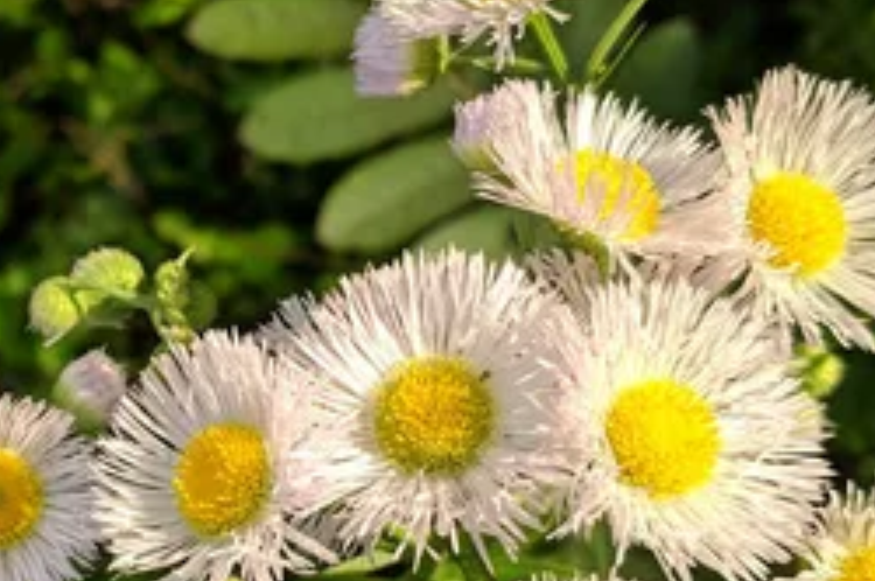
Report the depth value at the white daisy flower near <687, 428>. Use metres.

~0.150 m.

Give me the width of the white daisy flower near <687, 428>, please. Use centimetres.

~2.2 cm.

